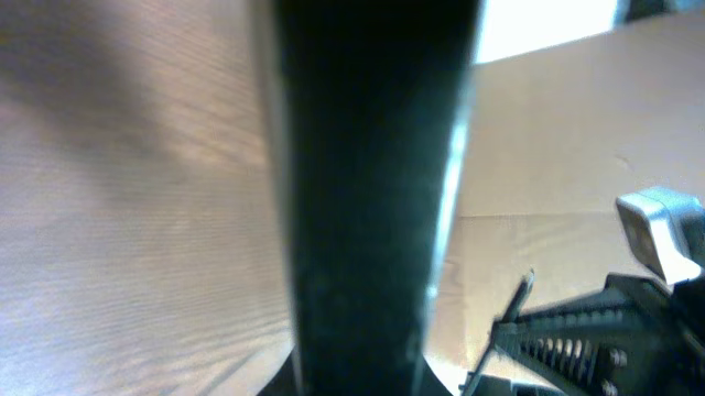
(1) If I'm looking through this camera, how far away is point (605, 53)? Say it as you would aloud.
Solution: Thirty-one inches
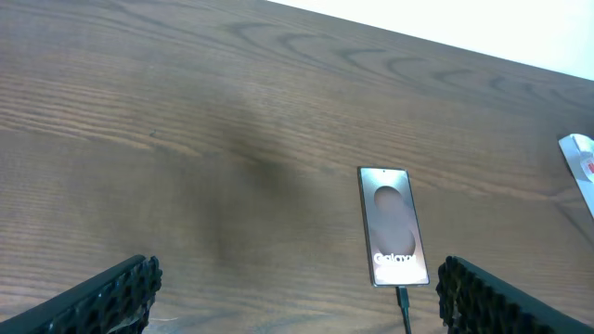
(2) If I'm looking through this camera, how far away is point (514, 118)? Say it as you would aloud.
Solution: Twenty-three inches
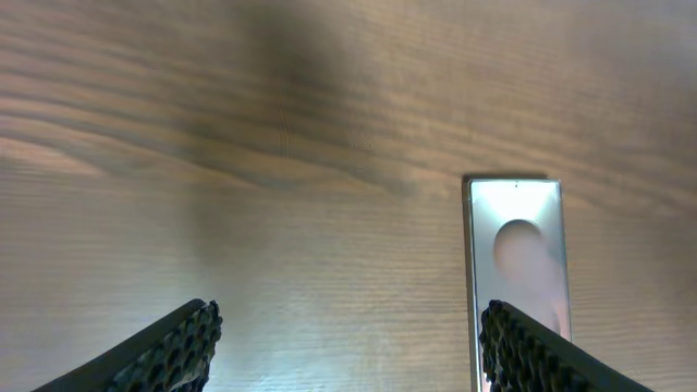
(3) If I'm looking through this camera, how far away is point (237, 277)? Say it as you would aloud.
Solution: Eight inches
